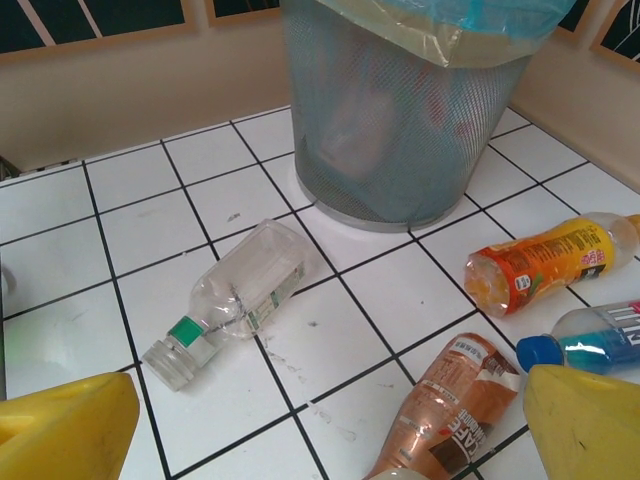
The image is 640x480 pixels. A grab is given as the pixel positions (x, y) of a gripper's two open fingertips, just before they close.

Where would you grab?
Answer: [[179, 295], [259, 347]]

